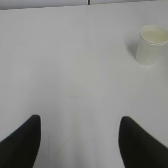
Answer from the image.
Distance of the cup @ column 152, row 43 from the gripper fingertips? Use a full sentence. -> The distance separating the cup @ column 152, row 43 from the fingertips is 13.7 inches.
